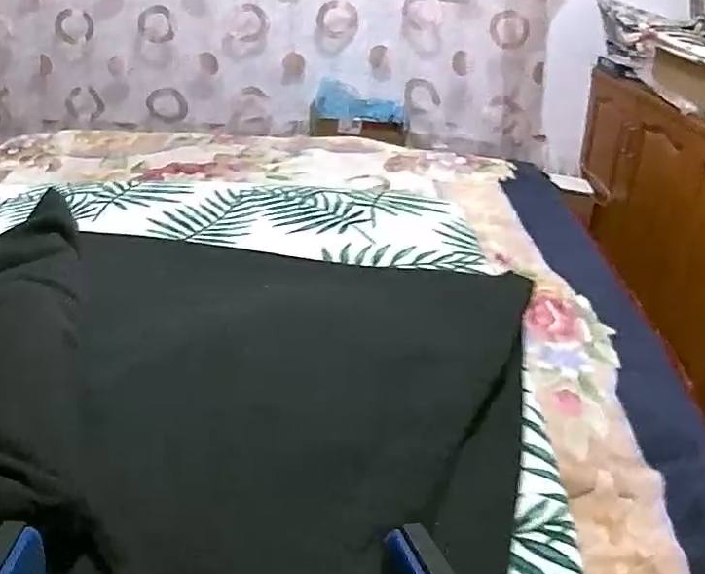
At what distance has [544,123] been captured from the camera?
212.8 centimetres

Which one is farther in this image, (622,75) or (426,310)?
(622,75)

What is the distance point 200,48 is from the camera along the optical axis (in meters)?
1.993

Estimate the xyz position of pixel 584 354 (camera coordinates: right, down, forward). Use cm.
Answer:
(33.2, 8.3, 81.8)

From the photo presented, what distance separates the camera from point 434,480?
0.213 metres

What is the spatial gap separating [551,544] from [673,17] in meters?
2.381

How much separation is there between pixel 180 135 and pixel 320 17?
2.688 feet

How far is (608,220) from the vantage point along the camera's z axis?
1988 mm

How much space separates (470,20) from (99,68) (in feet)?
4.335

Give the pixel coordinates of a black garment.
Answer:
(217, 376)

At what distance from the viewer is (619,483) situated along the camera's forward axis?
23.79 inches

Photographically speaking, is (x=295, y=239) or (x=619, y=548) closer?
(x=295, y=239)

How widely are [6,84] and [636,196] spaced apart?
226.4cm

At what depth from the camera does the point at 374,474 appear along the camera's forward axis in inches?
8.21

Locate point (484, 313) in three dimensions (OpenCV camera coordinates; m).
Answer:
(0.074, 0.013, 0.336)

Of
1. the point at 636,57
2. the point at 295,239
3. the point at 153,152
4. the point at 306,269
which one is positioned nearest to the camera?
the point at 306,269

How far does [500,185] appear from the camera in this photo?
1.388 meters

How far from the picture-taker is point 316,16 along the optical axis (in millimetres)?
1965
